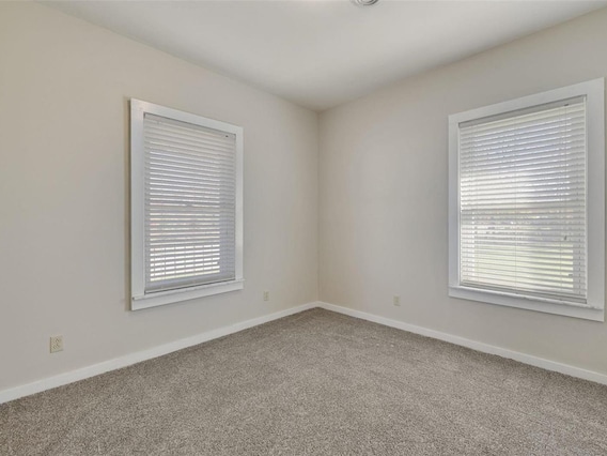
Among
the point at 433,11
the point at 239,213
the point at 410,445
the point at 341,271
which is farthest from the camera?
the point at 341,271

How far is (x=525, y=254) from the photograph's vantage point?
241cm

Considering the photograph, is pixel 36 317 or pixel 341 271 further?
pixel 341 271

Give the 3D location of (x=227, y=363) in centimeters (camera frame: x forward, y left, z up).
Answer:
(253, 63, -113)

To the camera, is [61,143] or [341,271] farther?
[341,271]

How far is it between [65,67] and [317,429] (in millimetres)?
2995

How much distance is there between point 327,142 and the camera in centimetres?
406

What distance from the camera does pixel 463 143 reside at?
9.03 feet

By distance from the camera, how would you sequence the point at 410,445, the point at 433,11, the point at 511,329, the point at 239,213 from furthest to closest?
the point at 239,213 → the point at 511,329 → the point at 433,11 → the point at 410,445

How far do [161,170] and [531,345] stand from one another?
137 inches

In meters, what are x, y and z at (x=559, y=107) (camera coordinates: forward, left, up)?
(2.21, -1.96, 0.92)

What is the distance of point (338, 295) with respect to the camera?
3.94 meters

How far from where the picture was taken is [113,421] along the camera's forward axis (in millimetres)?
1819

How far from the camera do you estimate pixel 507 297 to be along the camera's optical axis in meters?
2.49

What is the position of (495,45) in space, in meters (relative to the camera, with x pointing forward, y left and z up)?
(2.51, -1.65, 1.57)

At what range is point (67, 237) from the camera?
2280 millimetres

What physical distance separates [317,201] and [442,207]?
5.75ft

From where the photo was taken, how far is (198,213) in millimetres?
2957

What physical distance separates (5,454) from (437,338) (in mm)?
3168

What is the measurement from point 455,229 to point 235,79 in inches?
108

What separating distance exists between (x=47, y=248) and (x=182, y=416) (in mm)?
1510

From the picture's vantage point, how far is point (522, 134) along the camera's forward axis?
7.88 ft
